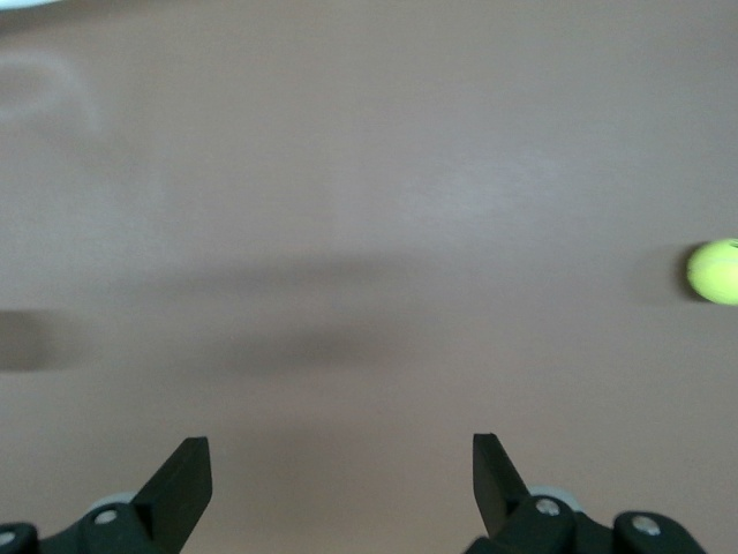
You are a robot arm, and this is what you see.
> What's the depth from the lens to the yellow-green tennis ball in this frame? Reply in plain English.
Roughly 0.441 m from the viewpoint.
